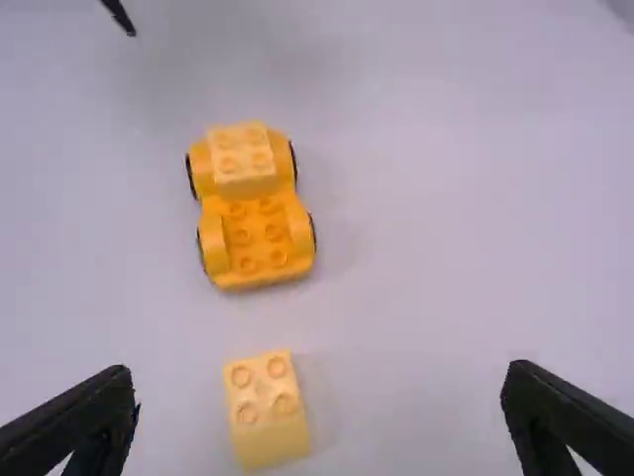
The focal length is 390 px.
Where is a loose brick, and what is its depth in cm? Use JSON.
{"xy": [264, 410], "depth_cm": 16.8}
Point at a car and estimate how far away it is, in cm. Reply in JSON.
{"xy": [257, 239], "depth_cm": 19.9}
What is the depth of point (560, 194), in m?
0.255
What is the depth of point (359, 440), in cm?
18.3
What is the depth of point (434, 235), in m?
0.234
